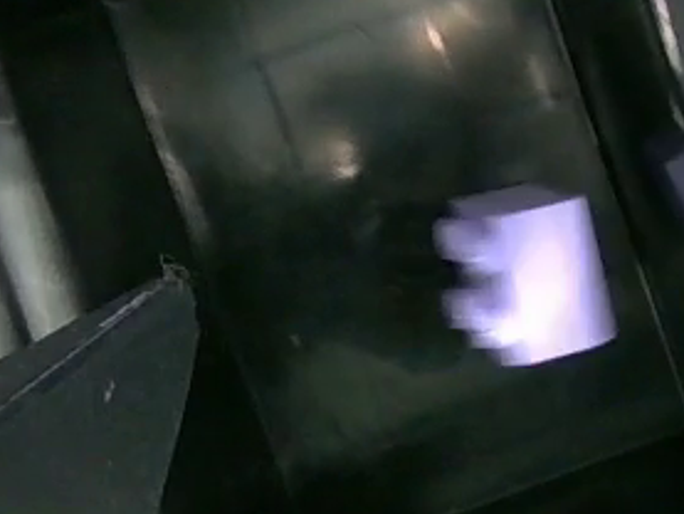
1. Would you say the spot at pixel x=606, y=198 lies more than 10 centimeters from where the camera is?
Yep
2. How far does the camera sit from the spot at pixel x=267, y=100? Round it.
23 centimeters
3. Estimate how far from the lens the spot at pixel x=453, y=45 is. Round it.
22 centimeters
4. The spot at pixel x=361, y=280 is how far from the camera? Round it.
23 centimeters
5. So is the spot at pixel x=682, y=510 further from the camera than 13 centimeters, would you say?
Yep
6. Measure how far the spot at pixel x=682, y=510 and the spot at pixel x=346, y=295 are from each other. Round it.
9 centimeters
